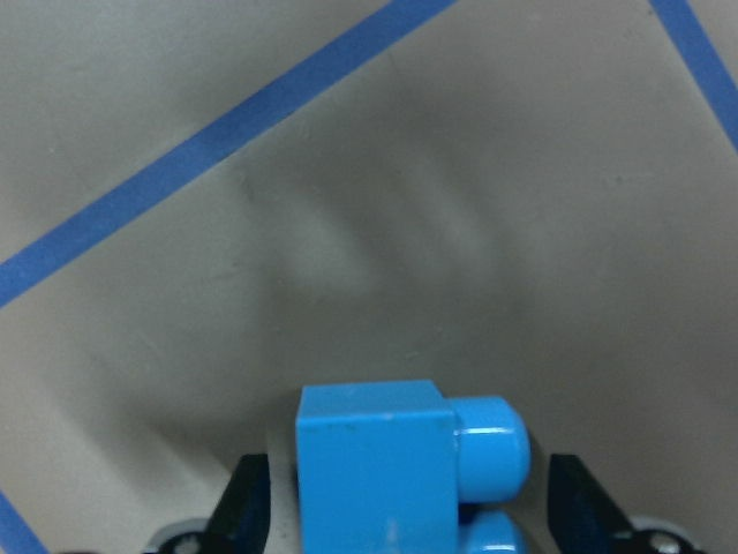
Query: What's the range from the camera to point (x=546, y=426)? Give it in m.
Result: roughly 0.159 metres
Query: Tell me the distance from the viewpoint to point (x=654, y=478). Give it in m.
Result: roughly 0.163 metres
Query: How far is point (x=182, y=231) to point (x=524, y=331)? Give it in m.
Result: roughly 0.102 metres
Query: If you stretched a string from point (x=654, y=478) straight to point (x=446, y=337), how long would it be? Give it in m.
Result: roughly 0.078 metres
Query: Find the distance between point (x=524, y=331) and the camera. Give it in m.
Result: roughly 0.157 metres
Query: Compute the depth of point (x=182, y=231) in camera coordinates. Give it in m.
Result: roughly 0.149 metres
Query: Estimate depth: point (x=446, y=337). Give it in m.
Result: roughly 0.156 metres
Query: Depth to point (x=15, y=267), please. Give it in m.
Result: roughly 0.146 metres
